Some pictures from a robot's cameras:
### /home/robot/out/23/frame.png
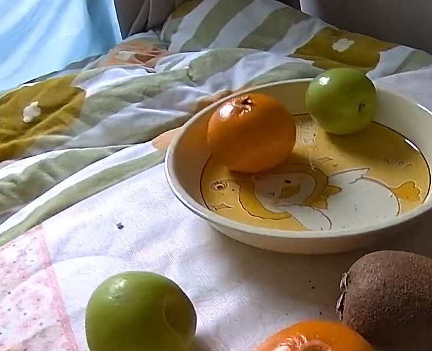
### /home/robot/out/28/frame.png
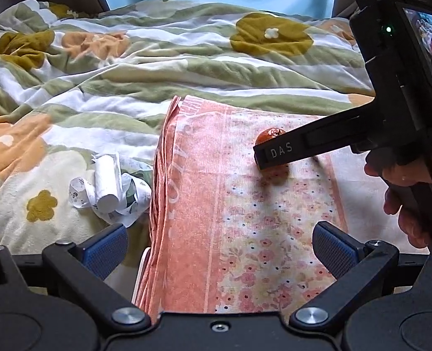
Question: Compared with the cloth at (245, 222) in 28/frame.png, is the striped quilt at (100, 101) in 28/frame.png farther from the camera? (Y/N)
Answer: Y

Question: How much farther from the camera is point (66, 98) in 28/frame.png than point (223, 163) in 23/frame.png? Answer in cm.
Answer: 43.4 cm

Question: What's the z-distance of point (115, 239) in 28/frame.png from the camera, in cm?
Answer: 13.2 cm

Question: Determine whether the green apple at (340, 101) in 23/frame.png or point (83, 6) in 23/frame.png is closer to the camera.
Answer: the green apple at (340, 101) in 23/frame.png

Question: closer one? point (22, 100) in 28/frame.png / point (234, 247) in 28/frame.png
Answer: point (234, 247) in 28/frame.png

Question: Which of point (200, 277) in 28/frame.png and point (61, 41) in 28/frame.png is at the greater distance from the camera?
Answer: point (61, 41) in 28/frame.png

